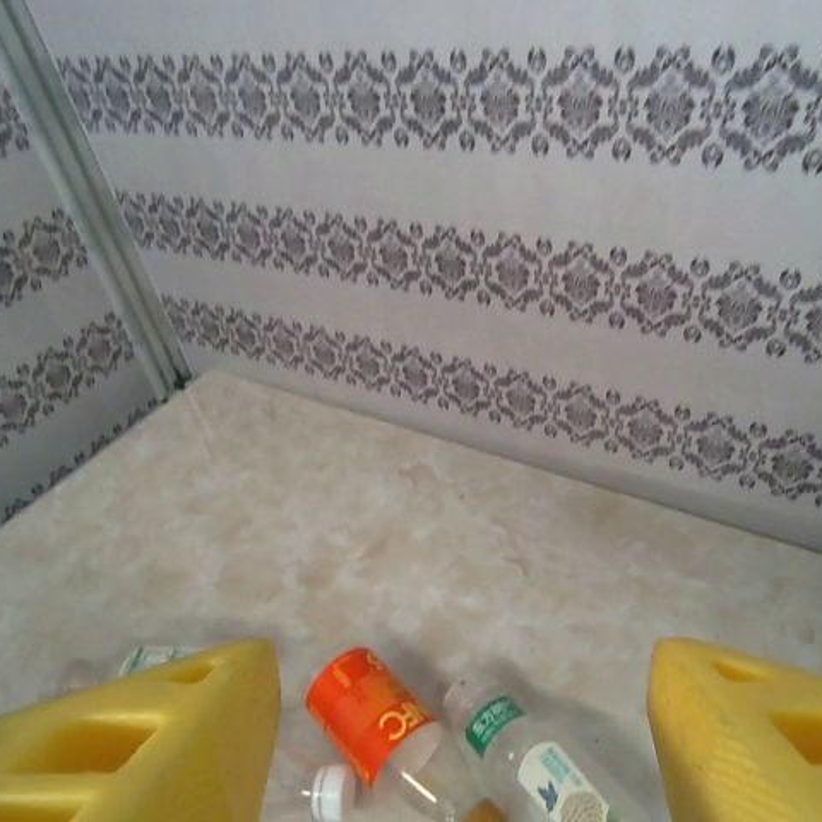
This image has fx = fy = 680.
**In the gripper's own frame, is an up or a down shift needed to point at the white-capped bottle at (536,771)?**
Down.

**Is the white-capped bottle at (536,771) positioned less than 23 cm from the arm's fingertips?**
No.

